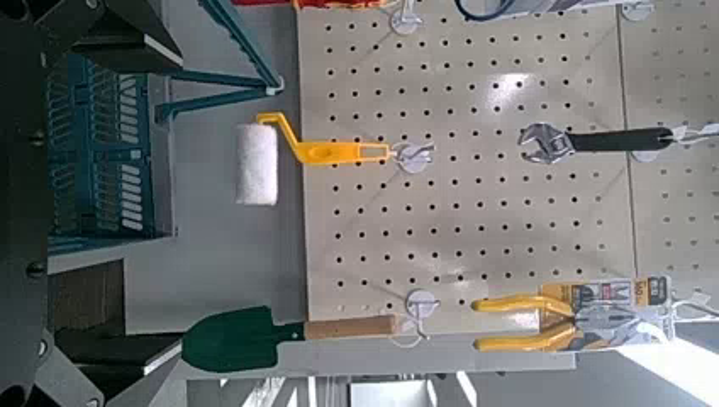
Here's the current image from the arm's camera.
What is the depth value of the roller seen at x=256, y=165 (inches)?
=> Its depth is about 14.2 inches.
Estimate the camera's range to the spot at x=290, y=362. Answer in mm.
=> Around 469 millimetres.
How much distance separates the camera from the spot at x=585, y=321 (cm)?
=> 35.2 centimetres from the camera.
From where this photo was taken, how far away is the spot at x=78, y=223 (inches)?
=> Looks like 13.6 inches.
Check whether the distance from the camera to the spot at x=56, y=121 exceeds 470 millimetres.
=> No.
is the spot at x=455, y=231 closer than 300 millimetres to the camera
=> No.
